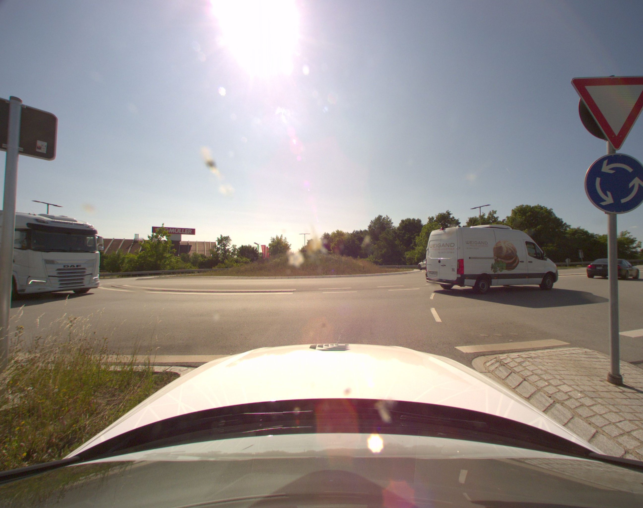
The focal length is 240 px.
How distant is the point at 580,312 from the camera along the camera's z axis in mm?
6014

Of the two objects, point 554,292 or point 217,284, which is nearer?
point 554,292

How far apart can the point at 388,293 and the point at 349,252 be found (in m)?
59.9

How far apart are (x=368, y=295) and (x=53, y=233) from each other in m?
14.4

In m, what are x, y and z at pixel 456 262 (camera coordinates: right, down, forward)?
(4.83, 0.37, 8.92)

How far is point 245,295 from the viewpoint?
9836mm

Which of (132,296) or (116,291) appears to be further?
(116,291)

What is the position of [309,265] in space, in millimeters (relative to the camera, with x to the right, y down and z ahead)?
(-1691, 1339, 25079)

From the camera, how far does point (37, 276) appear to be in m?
10.2

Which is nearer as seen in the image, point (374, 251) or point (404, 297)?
point (404, 297)

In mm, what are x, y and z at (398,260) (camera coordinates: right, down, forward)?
(15593, 1632, 51477)

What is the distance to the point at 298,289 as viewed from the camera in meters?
11.5

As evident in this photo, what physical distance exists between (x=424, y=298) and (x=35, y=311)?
12.5 meters

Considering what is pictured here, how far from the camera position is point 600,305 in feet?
22.7

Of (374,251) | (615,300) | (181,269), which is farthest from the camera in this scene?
(374,251)

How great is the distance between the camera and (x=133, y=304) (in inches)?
334

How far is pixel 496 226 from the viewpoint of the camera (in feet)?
33.0

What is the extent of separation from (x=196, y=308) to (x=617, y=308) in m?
11.7

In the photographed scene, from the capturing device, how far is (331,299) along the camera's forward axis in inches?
335

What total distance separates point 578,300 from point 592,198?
7793mm

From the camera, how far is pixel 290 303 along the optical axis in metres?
7.70

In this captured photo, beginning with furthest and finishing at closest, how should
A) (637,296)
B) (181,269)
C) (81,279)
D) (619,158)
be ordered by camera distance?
(181,269)
(81,279)
(637,296)
(619,158)

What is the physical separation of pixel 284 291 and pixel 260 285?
3.28 metres
